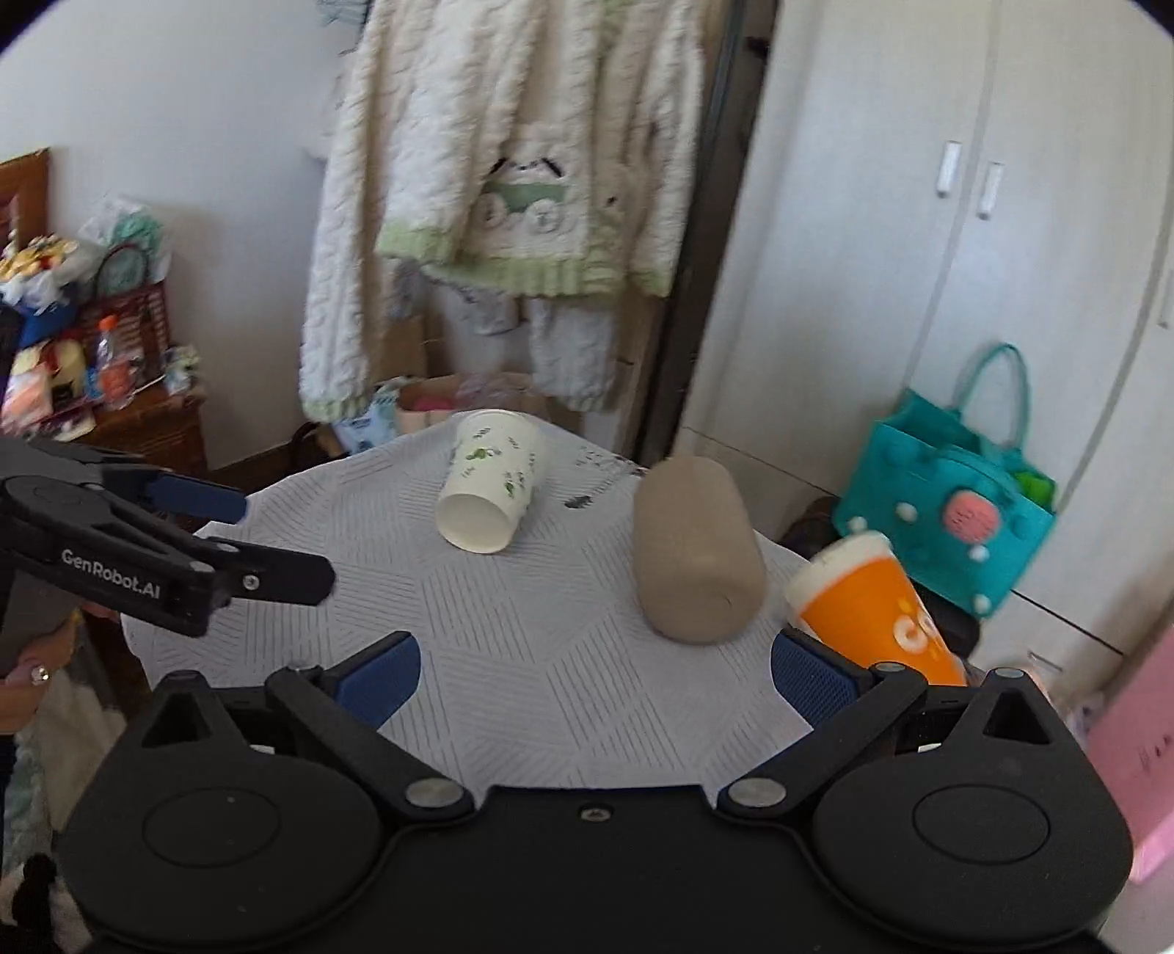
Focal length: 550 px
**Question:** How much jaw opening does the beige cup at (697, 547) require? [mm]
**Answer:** I'd put it at 78 mm.

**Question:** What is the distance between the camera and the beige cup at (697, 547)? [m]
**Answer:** Somewhere near 0.298 m.

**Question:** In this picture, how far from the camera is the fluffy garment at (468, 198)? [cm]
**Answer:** Approximately 57.7 cm.

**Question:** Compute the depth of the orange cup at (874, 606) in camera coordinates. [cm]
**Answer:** That's 28.1 cm.

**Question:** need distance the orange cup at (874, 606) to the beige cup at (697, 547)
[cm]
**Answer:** About 11.1 cm.

